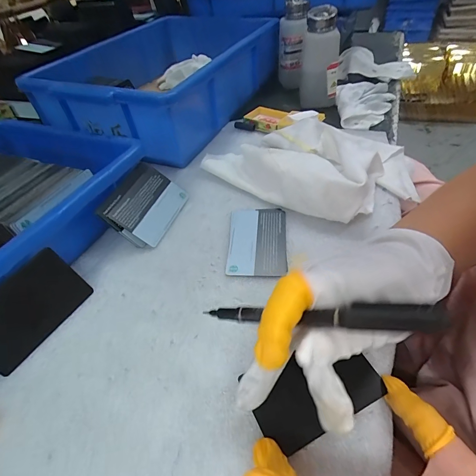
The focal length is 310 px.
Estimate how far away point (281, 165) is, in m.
0.332
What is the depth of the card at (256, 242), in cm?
29.7
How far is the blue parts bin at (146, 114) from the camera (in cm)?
49.1
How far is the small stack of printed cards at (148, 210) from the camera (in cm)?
32.0
